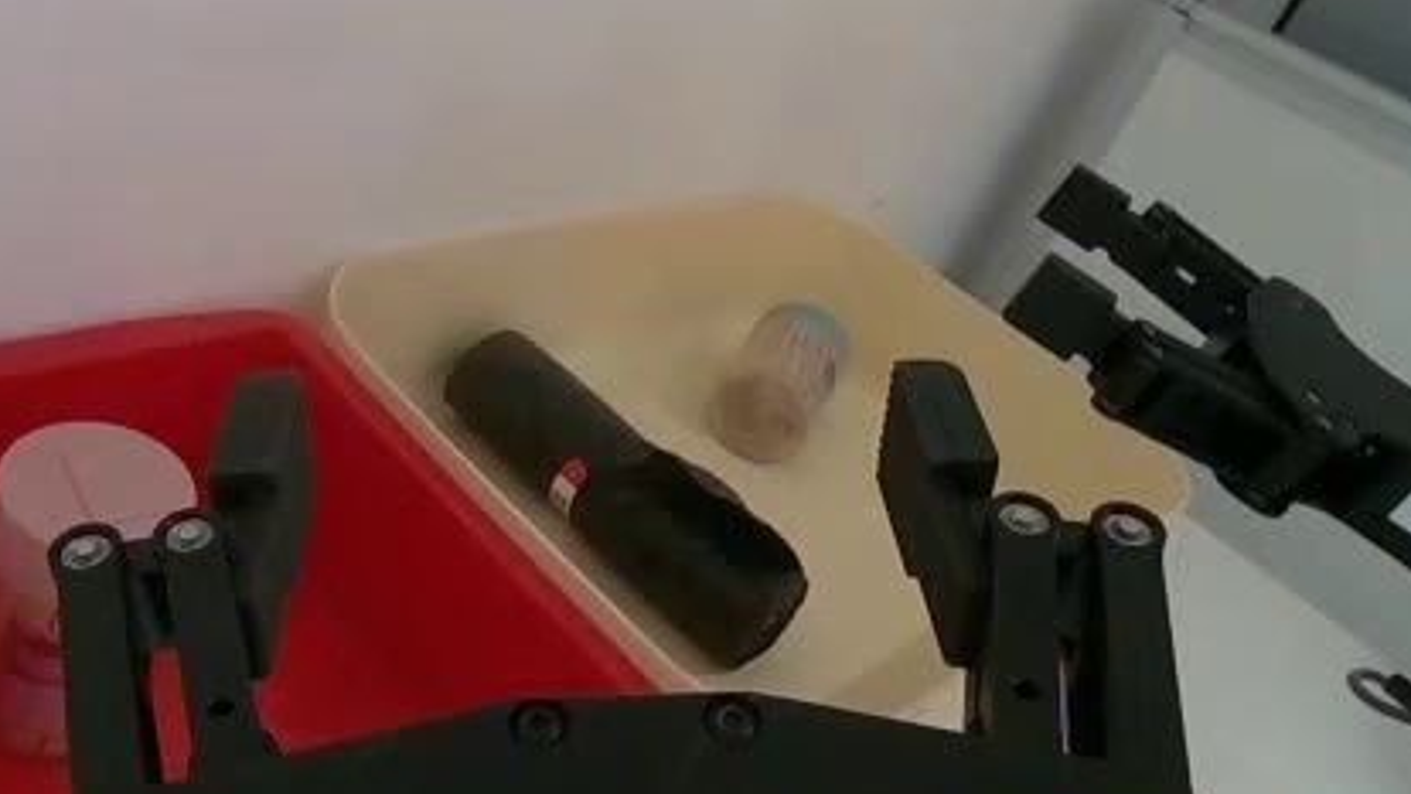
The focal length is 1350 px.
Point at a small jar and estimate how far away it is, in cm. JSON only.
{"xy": [785, 373], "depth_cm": 65.3}
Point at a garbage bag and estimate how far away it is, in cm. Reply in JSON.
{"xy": [649, 512], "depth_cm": 53.8}
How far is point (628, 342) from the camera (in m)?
0.687
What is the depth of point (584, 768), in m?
0.112
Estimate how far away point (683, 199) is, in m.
0.655
